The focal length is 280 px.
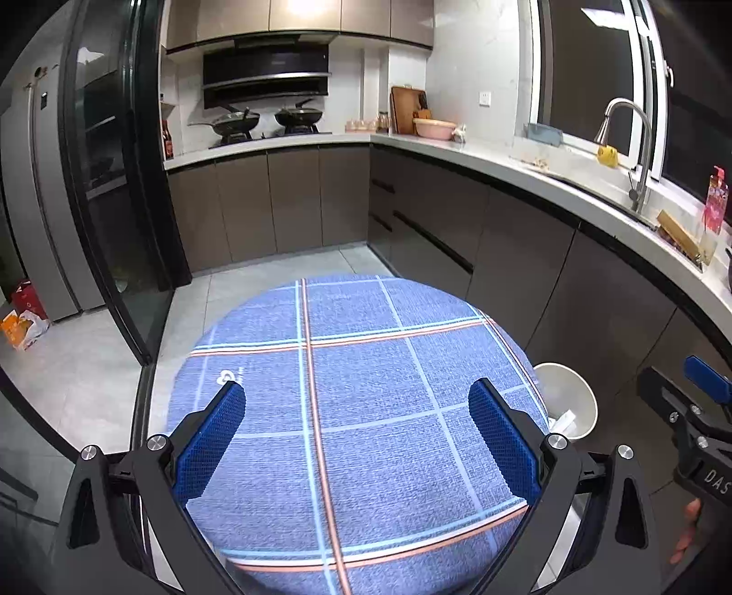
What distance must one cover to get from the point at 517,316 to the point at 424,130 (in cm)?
132.3

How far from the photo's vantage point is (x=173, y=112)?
4.259ft

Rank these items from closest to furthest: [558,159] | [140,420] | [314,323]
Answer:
[314,323] → [140,420] → [558,159]

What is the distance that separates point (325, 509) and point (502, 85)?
1.83m

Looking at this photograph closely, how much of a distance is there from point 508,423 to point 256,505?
282 mm

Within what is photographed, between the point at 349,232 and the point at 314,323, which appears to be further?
the point at 349,232

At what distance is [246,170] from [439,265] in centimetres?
119.1

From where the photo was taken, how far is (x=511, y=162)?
87.3cm

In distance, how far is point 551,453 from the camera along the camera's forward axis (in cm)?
6.1

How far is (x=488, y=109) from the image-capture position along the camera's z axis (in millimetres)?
1202

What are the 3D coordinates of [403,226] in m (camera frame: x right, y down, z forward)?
(0.223, -0.431, 1.427)

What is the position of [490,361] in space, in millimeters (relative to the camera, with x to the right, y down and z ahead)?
(204, 83, 405)

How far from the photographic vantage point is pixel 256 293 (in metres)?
1.52

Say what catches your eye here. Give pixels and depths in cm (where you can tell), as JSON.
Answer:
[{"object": "black hood", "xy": [266, 78], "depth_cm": 131.9}, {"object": "tablecloth", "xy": [357, 389], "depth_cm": 37.0}, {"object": "orange-and-white bag", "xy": [21, 327]}, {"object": "black-framed glass door", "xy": [115, 183]}]

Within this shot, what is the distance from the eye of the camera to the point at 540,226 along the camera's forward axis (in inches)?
25.41

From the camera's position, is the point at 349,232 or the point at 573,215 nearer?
the point at 573,215

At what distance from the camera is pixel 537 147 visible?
1017mm

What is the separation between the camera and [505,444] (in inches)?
3.13
